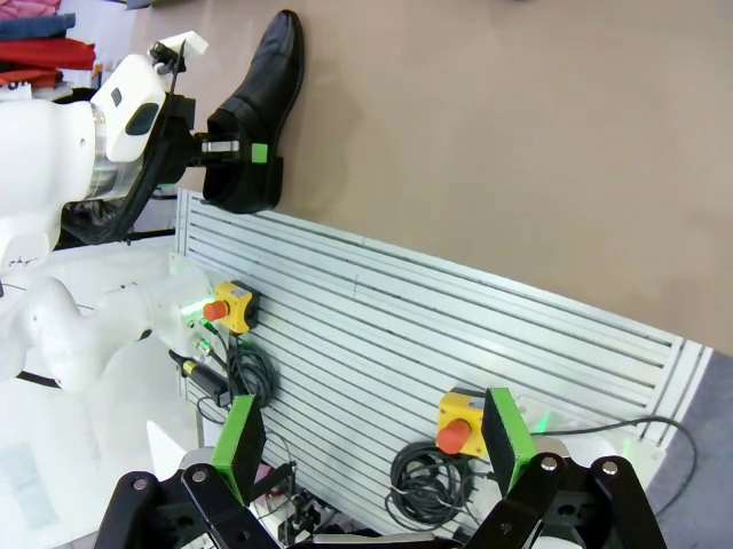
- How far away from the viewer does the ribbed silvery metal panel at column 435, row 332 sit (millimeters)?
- 606 mm.
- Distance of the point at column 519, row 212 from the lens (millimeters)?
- 377 mm.
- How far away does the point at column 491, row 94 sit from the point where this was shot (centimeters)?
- 36.6 cm.
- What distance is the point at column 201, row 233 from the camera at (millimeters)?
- 880 mm.
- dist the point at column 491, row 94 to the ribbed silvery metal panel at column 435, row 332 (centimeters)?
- 35.3 cm.
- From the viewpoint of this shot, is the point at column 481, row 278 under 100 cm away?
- Yes.
